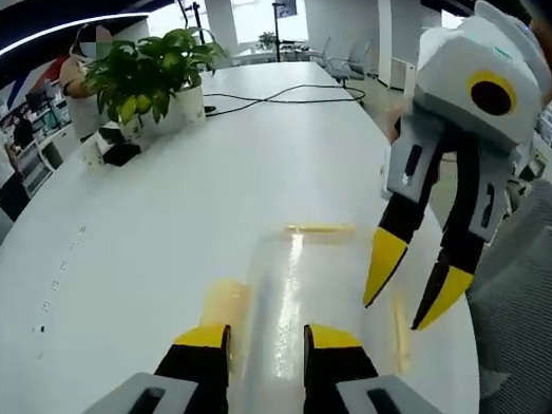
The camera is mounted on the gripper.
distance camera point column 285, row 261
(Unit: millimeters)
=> Roughly 243 mm.
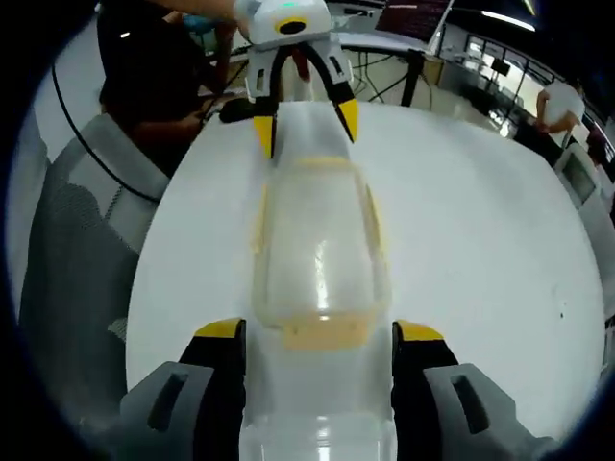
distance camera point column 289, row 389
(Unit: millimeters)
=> Roughly 118 mm.
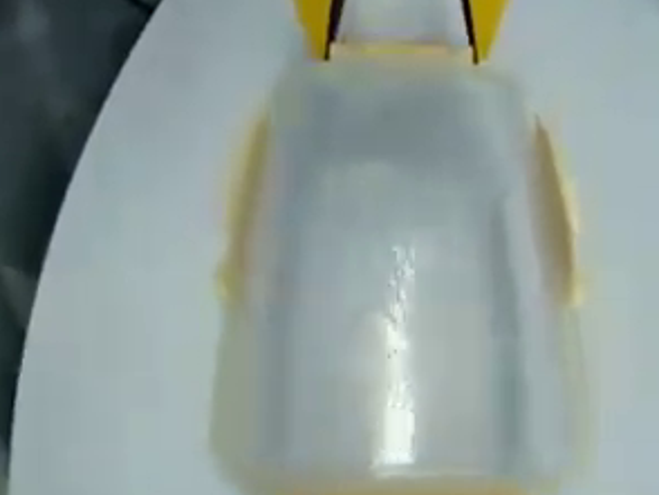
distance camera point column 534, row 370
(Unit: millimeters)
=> Roughly 189 mm.
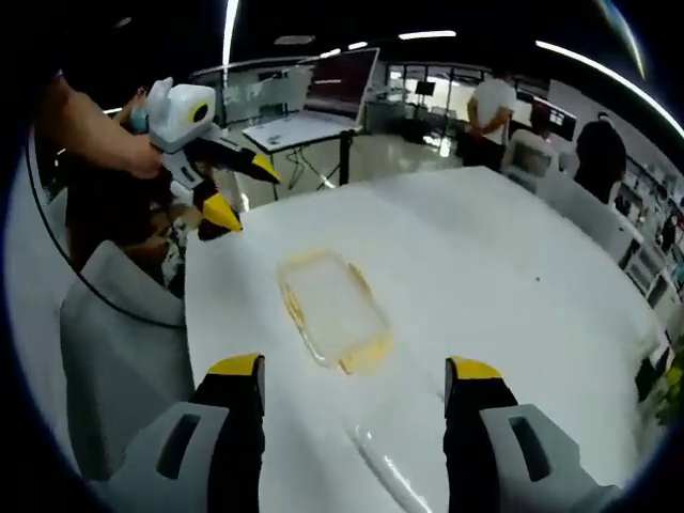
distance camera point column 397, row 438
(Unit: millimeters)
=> Roughly 176 mm.
